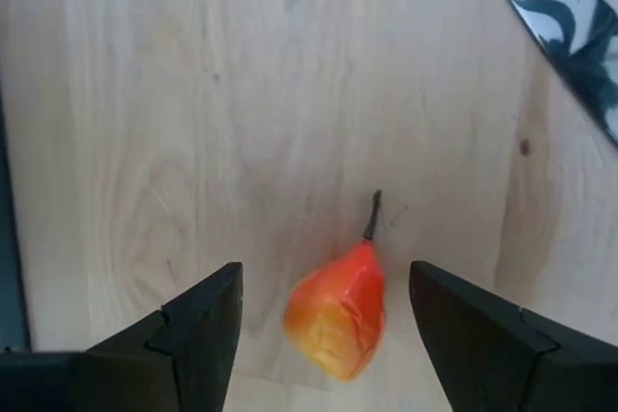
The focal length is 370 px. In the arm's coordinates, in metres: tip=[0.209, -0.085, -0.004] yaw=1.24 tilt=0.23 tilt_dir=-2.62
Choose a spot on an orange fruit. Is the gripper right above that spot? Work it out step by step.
Orange fruit: pixel (338, 309)
Where the gripper would land: (324, 274)
Gap right in the image ≈ 0.005 m
Gap up in the image ≈ 0.000 m
Image right, in the arm's axes = (cos(yaw), sin(yaw)) = (cos(1.24), sin(1.24)) = (0.325, 0.946)
Image up, in the arm's axes = (-sin(yaw), cos(yaw)) = (-0.946, 0.325)
Move = gap right · image right + gap up · image up = 0.005 · (0.325, 0.946) + 0.000 · (-0.946, 0.325) = (0.002, 0.005) m
Target = tip + move = (0.209, -0.085) + (0.002, 0.005) = (0.211, -0.080) m
Distance to move = √(0.002² + 0.005²) = 0.005 m
Lined up (within 0.02 m)? 0.005 < 0.02, so yes
